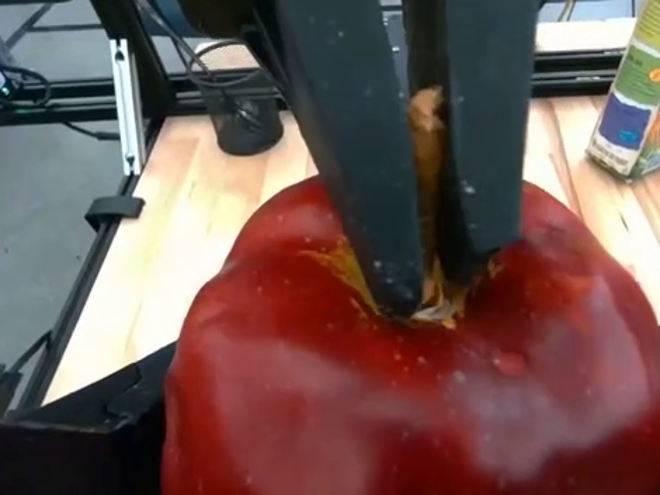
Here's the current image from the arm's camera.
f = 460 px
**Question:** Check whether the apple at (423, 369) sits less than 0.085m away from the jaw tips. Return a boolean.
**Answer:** True

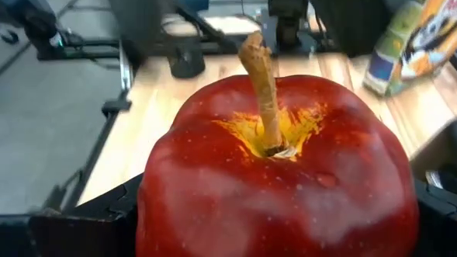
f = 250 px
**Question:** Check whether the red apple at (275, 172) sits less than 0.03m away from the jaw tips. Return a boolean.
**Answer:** False

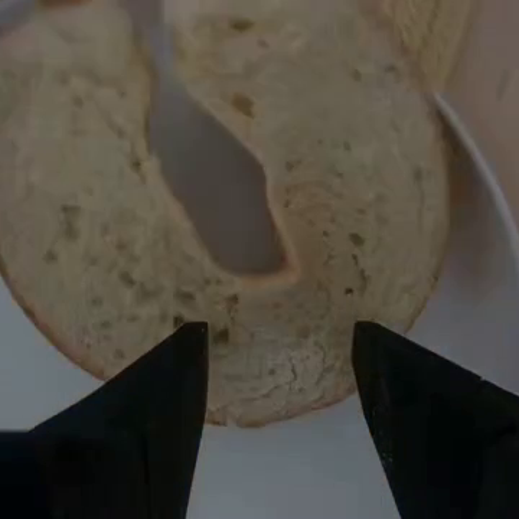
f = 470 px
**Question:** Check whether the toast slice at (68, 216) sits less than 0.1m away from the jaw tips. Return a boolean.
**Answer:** True

